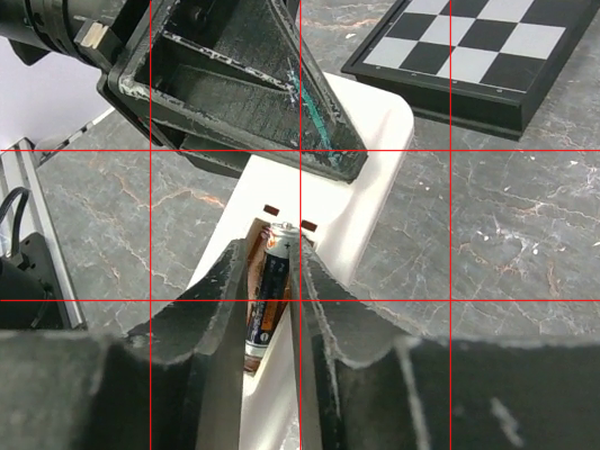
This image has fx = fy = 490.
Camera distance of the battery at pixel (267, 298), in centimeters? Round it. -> 15 cm.
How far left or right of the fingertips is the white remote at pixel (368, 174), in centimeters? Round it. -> Right 3 cm.
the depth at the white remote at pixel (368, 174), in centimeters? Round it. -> 16 cm.
